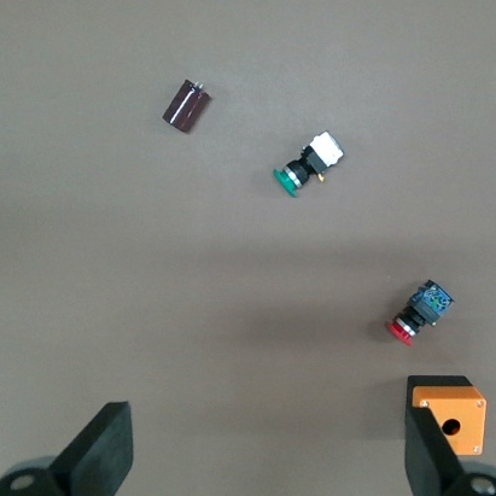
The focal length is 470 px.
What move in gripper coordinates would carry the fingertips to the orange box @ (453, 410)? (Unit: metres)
0.187 m right, 0.174 m down, 0.355 m forward

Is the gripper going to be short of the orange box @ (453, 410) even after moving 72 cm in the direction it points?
No

